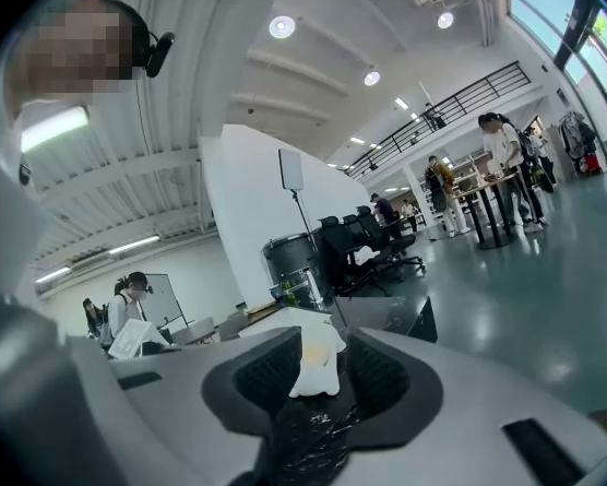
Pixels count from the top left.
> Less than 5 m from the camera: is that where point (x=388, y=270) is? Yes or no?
Yes.
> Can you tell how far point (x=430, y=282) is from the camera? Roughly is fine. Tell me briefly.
Along the camera's viewing axis, point (x=430, y=282) is 1.5 m out.
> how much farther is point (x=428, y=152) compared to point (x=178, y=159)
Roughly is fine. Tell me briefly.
Behind point (x=178, y=159), at a greater camera distance, sits point (x=428, y=152), by 2.3 m.
